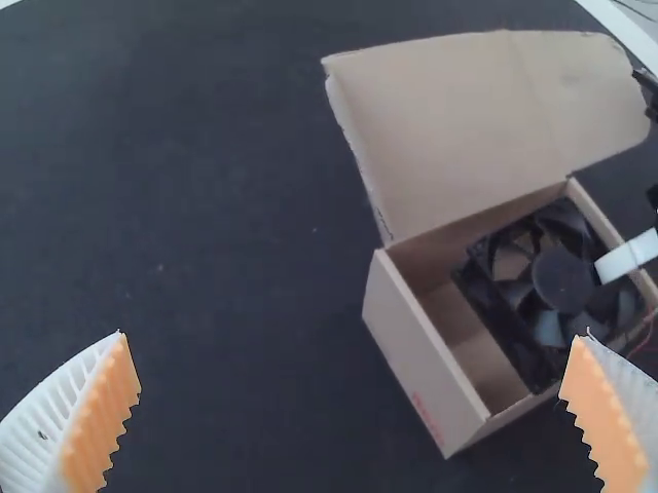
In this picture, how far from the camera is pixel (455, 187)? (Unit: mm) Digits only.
370

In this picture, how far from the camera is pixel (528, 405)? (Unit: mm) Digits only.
344

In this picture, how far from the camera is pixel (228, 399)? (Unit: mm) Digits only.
375

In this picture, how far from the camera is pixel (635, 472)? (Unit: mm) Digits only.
85

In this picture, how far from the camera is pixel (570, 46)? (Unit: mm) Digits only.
373

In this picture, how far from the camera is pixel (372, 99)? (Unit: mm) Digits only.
354

